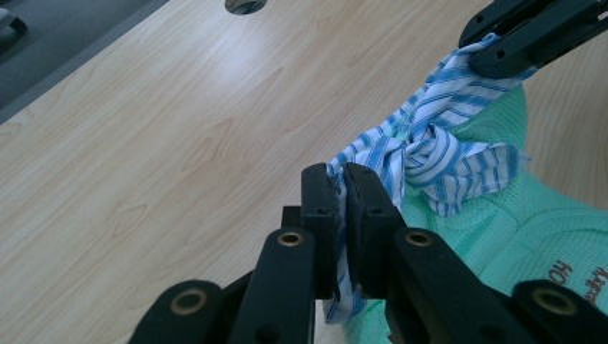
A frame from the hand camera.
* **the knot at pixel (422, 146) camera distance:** 127 mm.
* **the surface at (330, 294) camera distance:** 80 mm.
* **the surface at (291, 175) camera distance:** 241 mm.
